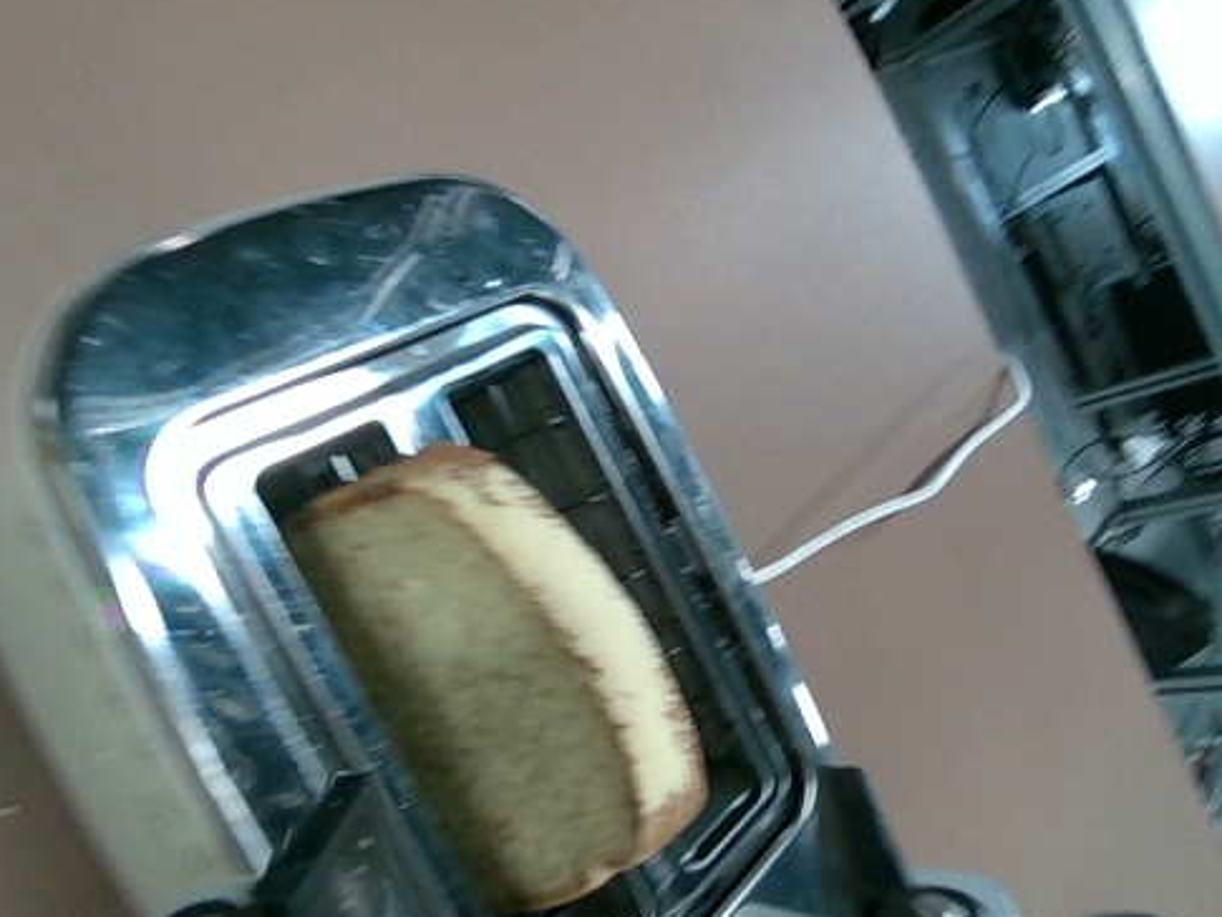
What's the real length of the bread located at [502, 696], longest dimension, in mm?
96 millimeters
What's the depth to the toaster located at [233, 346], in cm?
20.8 centimeters
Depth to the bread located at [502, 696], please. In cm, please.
19.7 centimeters
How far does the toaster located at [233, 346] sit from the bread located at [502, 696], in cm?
9.4 centimeters
